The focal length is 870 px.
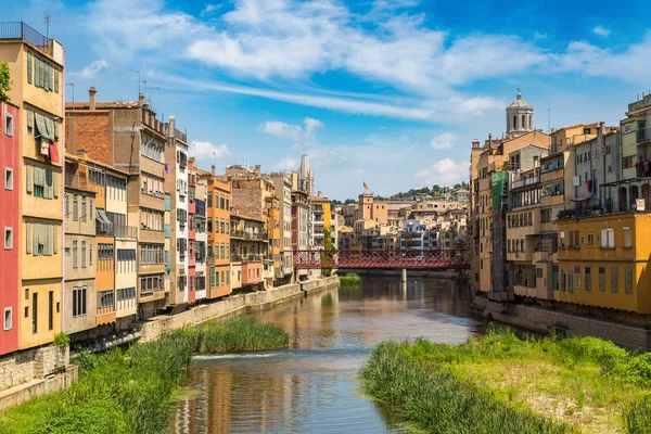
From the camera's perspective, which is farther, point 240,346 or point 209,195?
point 209,195

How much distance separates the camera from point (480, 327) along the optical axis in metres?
62.9

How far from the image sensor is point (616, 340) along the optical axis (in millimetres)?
43469

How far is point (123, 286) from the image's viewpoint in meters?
43.2

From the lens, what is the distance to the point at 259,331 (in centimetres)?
5022

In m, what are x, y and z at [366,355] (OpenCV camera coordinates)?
(2.20, 7.48, 47.19)

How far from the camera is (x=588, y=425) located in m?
26.9

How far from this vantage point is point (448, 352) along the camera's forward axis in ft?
134

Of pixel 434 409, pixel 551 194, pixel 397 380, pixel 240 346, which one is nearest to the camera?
pixel 434 409

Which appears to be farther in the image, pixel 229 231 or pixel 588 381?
pixel 229 231

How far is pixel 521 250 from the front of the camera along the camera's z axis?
206 feet

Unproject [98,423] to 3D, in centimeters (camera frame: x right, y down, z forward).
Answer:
(-583, 530, 2239)

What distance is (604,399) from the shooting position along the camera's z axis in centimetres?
2975

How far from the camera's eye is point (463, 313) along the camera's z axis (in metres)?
76.4

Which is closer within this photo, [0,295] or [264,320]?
[0,295]

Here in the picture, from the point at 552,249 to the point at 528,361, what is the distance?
20286 millimetres

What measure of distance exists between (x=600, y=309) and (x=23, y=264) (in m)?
31.7

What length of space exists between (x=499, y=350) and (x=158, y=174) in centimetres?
2235

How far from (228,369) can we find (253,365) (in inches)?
69.4

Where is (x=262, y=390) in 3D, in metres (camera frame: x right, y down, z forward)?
(-2.65, 7.23, 36.47)

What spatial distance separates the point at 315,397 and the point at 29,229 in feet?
41.8

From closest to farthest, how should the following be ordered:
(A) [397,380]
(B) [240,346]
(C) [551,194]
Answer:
1. (A) [397,380]
2. (B) [240,346]
3. (C) [551,194]

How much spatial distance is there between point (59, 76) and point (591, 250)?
30.2m
